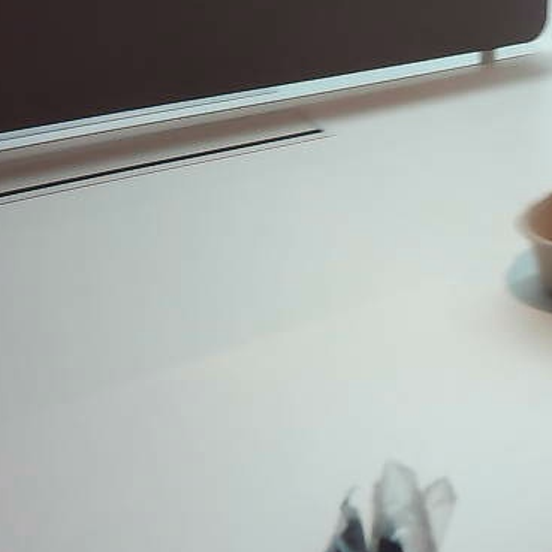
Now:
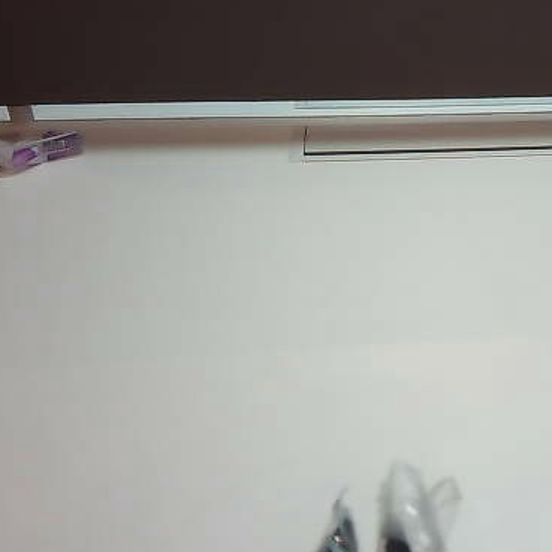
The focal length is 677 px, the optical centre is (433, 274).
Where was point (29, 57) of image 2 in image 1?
out of view
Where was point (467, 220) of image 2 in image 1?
[130, 248]
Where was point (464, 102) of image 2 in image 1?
[127, 115]
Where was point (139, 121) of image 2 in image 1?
out of view
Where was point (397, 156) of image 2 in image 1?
[51, 190]
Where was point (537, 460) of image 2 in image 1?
[193, 485]
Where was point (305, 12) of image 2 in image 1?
out of view
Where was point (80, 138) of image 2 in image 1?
out of view
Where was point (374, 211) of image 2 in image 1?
[22, 260]
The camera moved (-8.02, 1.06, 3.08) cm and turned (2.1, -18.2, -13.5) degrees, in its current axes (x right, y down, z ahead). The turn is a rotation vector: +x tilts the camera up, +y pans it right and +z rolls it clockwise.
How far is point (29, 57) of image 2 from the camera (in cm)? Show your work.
In image 1: out of view, so can't triangulate
Depth by eye ≈ 73.3 cm
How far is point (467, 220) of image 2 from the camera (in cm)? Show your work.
In image 1: (130, 248)
Lens distortion: small
Without the rotation = (130, 248) rotated by (-2.1, 18.2, 13.5) degrees = (372, 234)
Parallax in x = 372 − 467 = -95 px
Pixels from centre = 372 − 433 = -61 px
Depth = (focal length × move right − pixels from centre × move ahead) ÷ parallax = (677 × (-8.02) − (-61) × 3.08) ÷ (-95) = (-5429.54 − (-187.88)) ÷ (-95) = -5241.66 ÷ (-95) = 55.2 cm
